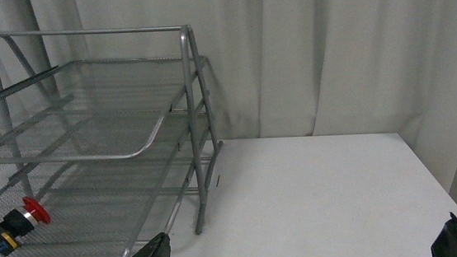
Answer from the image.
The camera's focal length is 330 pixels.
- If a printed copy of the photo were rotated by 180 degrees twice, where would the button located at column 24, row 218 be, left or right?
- left
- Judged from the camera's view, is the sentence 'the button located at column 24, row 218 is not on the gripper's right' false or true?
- true
